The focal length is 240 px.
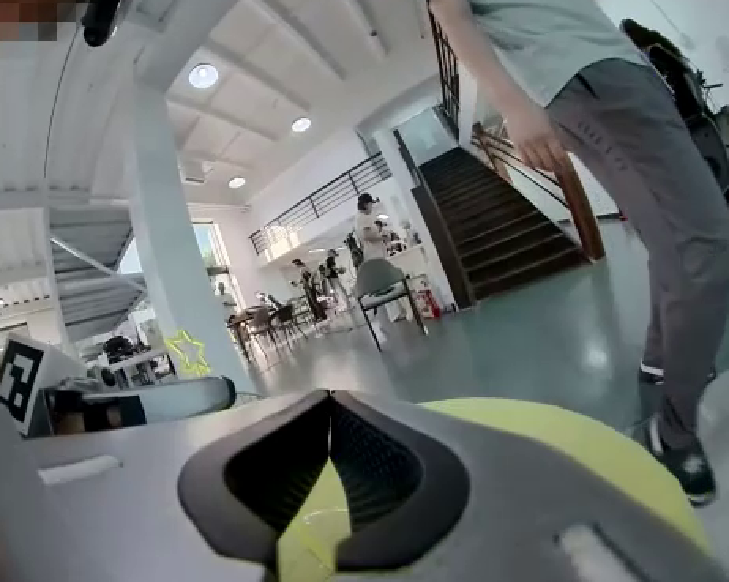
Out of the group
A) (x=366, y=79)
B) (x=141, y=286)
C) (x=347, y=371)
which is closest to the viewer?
(x=141, y=286)

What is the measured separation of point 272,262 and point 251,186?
2.934 m

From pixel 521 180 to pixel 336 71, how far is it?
5.410 metres

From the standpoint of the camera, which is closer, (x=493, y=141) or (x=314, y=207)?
(x=493, y=141)

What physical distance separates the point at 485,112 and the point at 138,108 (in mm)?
4359

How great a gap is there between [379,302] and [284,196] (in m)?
6.218

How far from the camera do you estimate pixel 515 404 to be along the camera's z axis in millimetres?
342

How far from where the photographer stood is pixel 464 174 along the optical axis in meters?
4.142

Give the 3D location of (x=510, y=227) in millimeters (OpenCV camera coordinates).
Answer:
(1790, -738, 2665)

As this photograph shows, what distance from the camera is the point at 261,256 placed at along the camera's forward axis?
22.747ft

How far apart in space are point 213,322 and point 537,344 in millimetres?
1685

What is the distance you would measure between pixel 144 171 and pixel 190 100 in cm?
538.8

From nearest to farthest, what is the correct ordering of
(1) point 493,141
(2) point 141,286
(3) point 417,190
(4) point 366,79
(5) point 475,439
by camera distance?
(5) point 475,439 < (2) point 141,286 < (3) point 417,190 < (1) point 493,141 < (4) point 366,79

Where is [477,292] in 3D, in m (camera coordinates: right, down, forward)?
(1.173, 0.025, 2.406)

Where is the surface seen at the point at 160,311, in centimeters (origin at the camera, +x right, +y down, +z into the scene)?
(-91.9, 10.9, 85.9)

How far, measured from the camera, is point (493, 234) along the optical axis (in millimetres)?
2766

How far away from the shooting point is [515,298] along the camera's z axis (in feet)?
6.471

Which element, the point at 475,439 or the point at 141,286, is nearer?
the point at 475,439

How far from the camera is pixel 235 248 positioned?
654.9 centimetres

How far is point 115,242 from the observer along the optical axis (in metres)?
1.136

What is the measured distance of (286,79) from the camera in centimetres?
443.0

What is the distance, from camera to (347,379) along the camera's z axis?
179.3 centimetres
